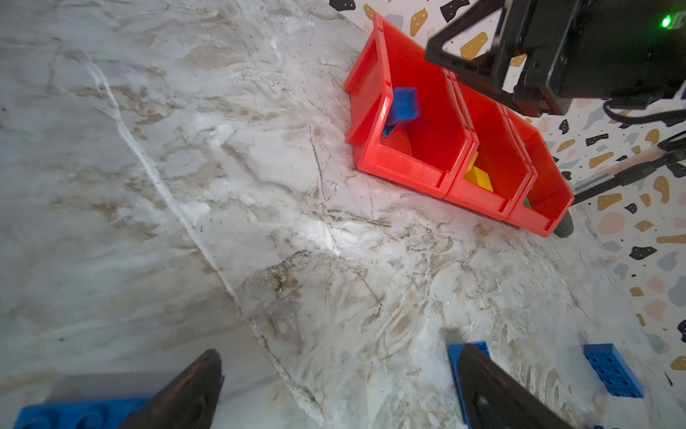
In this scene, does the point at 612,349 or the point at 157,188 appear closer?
the point at 157,188

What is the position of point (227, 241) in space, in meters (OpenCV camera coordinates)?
(-0.083, 0.010, 0.179)

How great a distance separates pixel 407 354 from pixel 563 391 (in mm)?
250

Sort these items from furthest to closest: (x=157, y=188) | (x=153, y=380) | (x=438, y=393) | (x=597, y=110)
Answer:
(x=597, y=110) > (x=438, y=393) > (x=157, y=188) > (x=153, y=380)

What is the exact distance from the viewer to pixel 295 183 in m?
0.229

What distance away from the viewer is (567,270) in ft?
1.459

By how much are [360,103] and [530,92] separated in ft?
0.548

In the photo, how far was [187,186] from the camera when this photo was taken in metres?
0.180

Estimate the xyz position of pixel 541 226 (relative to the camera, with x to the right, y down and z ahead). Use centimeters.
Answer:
(32.0, 0.0, 37.9)

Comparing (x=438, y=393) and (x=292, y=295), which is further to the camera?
(x=438, y=393)

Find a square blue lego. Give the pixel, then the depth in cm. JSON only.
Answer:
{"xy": [403, 107], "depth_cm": 30.6}

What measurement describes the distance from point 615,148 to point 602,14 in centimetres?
72.6

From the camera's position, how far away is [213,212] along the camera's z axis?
182 mm

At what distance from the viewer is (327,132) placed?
0.913 ft

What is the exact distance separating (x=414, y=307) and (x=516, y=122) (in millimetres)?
373

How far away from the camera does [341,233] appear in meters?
0.231

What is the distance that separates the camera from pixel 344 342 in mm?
190

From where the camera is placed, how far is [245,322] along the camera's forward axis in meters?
0.163
